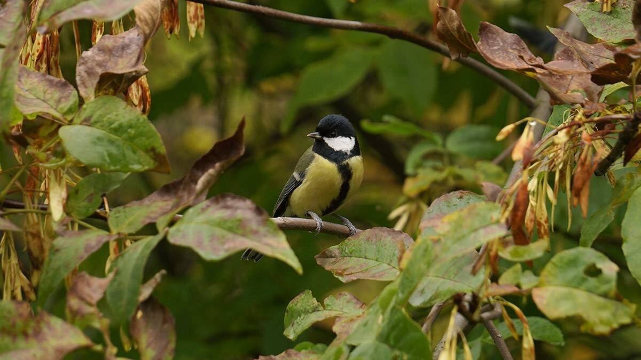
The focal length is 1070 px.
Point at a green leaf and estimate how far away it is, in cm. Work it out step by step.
Position in the image: (231, 230)
Edges: (177, 221), (286, 240)
Size in the image = √((286 − 177)² + (240 − 221)²) = 111 px
True size ≈ 7.4 cm
Distance = focal length × true size ÷ size in the image = 1070 × 7.4 ÷ 111 = 71.3 cm
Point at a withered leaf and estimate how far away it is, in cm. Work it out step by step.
Position in the image: (180, 188)
Edges: (117, 231), (243, 144)
Size in the image = √((243 − 117)² + (231 − 144)²) = 153 px
True size ≈ 10.8 cm
Distance = focal length × true size ÷ size in the image = 1070 × 10.8 ÷ 153 = 75.5 cm
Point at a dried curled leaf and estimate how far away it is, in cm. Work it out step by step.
Position in the image: (111, 64)
Edges: (79, 91), (144, 37)
Size in the image = √((144 − 79)² + (91 − 37)²) = 85 px
True size ≈ 6.5 cm
Distance = focal length × true size ÷ size in the image = 1070 × 6.5 ÷ 85 = 81.8 cm
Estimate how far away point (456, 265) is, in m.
0.766
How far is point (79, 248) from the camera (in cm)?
74.5
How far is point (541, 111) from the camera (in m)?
1.215
